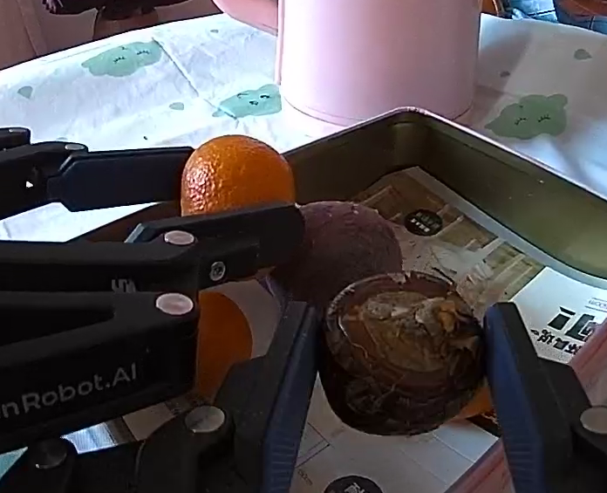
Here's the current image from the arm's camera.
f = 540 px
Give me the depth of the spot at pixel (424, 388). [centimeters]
10.8 centimeters
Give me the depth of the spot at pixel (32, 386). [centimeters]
7.5 centimeters
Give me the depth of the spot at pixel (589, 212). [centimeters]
20.6 centimeters
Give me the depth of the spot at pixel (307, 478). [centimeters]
16.2 centimeters
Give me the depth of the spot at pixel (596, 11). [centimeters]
174.1 centimeters
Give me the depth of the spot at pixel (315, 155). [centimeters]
24.0 centimeters
